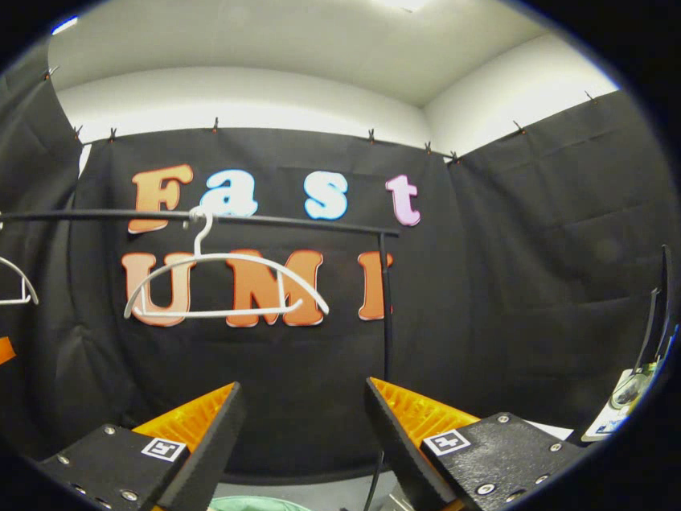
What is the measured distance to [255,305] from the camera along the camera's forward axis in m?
0.935

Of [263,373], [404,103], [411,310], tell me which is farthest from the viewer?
[404,103]

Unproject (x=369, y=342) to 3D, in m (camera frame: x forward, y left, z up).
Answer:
(1.052, -0.136, -0.421)

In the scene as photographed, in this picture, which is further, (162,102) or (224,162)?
(162,102)

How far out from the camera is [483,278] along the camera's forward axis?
3.932ft

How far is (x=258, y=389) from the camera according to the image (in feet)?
2.897

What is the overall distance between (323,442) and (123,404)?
0.945 meters

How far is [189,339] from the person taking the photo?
0.845 metres

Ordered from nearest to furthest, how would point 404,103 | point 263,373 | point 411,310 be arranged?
point 263,373
point 411,310
point 404,103

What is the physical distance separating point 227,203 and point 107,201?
0.569 m

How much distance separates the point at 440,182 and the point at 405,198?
12.17 inches

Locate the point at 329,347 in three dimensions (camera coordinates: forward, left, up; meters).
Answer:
(0.997, 0.036, -0.427)

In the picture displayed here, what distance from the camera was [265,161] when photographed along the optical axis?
101.1cm

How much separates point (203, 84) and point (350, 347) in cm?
222.2

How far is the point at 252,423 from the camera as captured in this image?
32.90 inches

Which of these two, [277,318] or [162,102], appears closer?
[277,318]

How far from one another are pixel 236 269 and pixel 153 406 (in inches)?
32.79

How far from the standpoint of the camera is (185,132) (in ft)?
2.975

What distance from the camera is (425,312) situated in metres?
1.143

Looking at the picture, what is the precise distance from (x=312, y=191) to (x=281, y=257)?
0.338 metres

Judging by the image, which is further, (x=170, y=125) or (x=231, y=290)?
(x=170, y=125)

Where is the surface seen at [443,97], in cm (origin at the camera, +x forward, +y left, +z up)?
(185.6, -105.0, 166.0)

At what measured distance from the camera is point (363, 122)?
1.798 m
